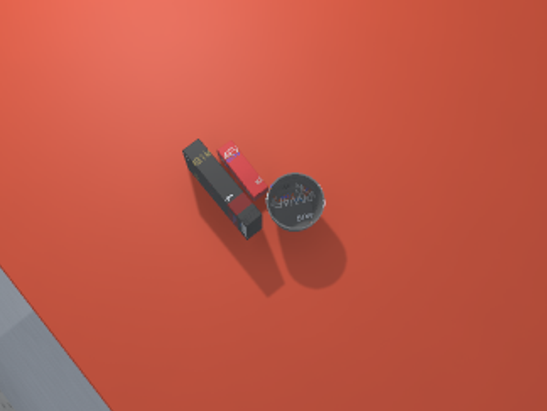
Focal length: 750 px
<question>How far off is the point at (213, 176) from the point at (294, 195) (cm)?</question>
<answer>9.1</answer>
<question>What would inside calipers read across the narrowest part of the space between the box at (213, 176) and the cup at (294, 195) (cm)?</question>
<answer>0.7</answer>
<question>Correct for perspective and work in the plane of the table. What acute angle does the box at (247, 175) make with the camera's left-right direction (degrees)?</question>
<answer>53</answer>
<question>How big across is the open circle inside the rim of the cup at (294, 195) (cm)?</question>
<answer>5.1</answer>
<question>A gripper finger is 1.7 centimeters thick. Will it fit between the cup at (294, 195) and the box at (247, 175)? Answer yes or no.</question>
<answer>No</answer>
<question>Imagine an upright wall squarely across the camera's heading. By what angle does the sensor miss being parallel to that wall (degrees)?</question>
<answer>76</answer>
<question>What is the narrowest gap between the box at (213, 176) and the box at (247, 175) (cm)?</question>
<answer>1.0</answer>
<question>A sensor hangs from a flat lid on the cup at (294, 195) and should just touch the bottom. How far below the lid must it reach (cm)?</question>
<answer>4.1</answer>
